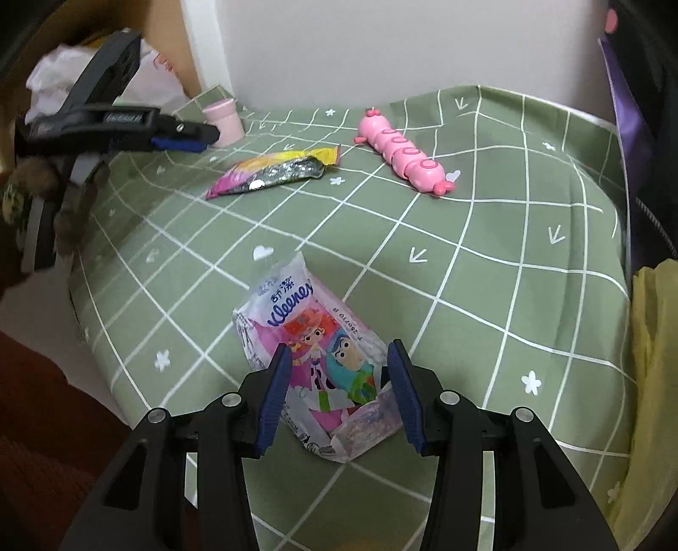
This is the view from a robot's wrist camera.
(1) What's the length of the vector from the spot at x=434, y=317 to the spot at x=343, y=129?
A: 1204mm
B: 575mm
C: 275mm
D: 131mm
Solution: C
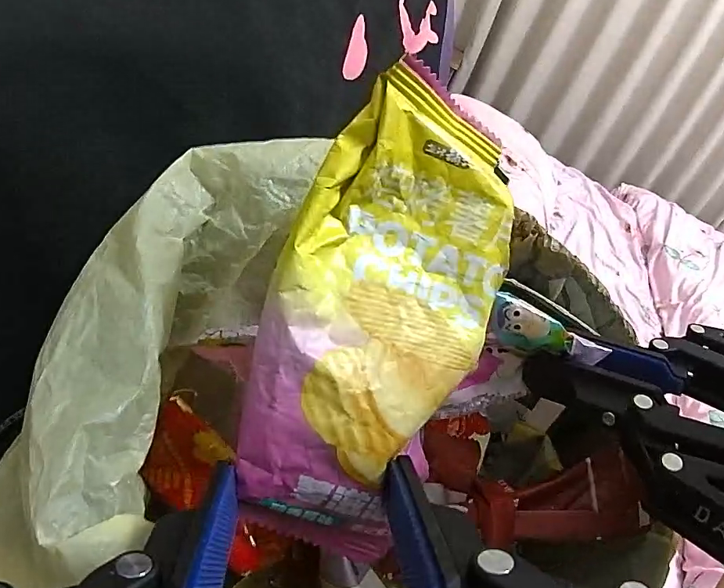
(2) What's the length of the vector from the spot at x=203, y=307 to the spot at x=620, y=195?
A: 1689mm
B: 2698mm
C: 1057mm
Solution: A
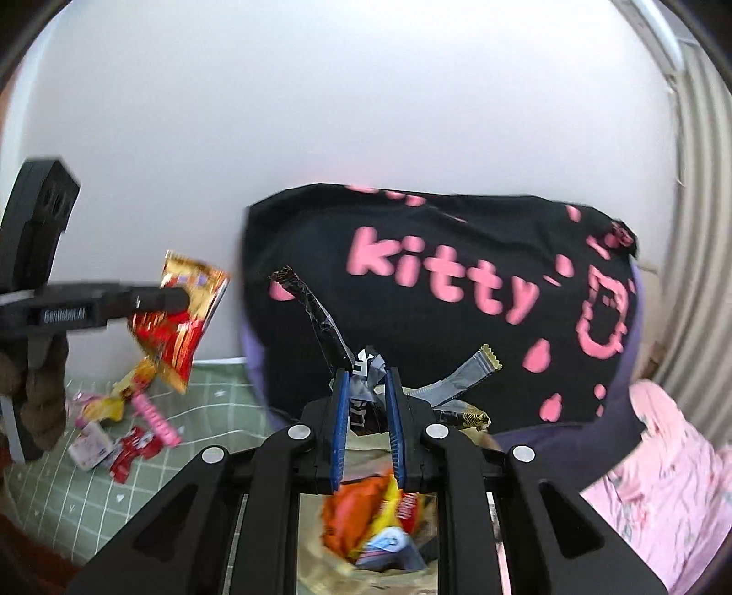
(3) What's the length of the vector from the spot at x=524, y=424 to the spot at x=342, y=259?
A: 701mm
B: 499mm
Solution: B
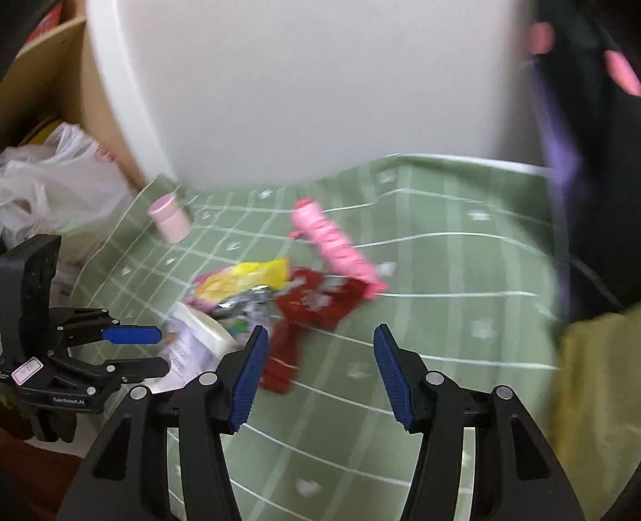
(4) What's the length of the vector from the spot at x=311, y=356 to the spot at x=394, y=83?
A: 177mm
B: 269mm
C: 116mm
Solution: B
